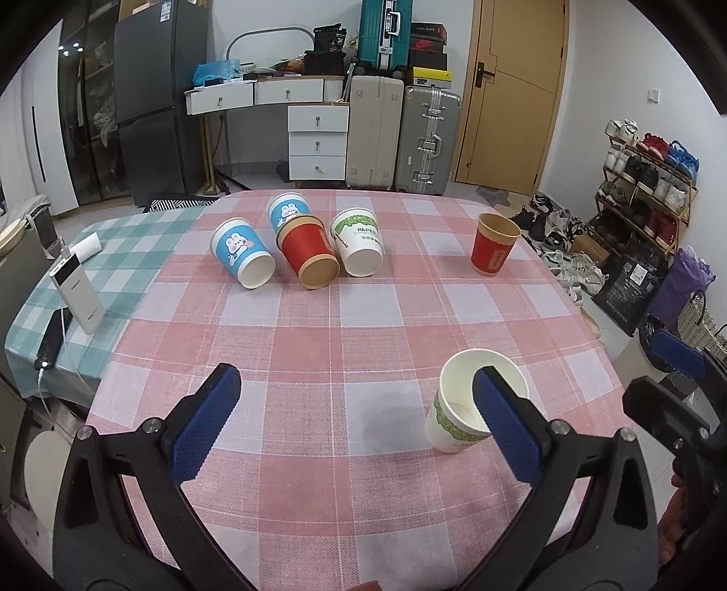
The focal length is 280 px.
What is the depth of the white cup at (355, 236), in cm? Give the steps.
True size ≈ 10.3 cm
Endpoints: (350, 209), (364, 276)
Size in pixels = √((364 − 350)² + (276 − 209)²) = 68 px
Distance from the camera = focal length × true size / size in pixels = 280 × 10.3 / 68 = 42.4 cm
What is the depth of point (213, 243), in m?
0.356
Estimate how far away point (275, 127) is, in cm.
179.5
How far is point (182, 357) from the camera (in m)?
0.270
